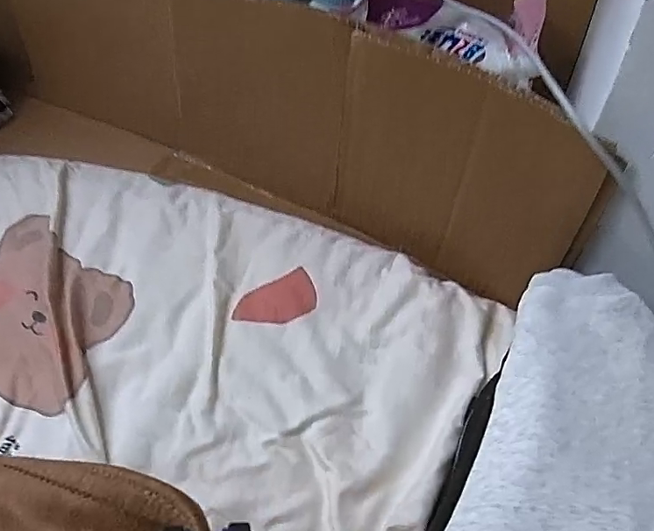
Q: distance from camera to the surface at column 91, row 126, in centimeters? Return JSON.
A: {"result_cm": 64.4}
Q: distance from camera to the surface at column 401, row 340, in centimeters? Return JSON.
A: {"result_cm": 46.7}
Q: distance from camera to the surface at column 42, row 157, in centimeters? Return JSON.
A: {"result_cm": 61.9}
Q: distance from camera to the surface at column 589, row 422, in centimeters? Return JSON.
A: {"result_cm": 32.1}
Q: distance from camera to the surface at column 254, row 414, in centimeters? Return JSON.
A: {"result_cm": 41.4}
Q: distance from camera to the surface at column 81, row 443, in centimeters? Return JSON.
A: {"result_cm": 37.7}
